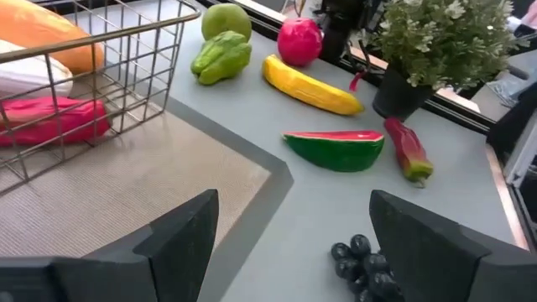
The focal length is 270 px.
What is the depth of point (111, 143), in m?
0.27
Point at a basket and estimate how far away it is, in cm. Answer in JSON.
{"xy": [132, 28], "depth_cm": 19.1}
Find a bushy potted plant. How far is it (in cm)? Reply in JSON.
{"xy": [445, 40], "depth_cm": 34.4}
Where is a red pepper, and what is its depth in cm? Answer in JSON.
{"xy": [414, 164], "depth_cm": 33.8}
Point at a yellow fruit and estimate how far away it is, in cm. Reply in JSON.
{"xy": [300, 86], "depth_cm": 40.0}
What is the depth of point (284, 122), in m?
0.37
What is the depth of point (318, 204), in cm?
28.5
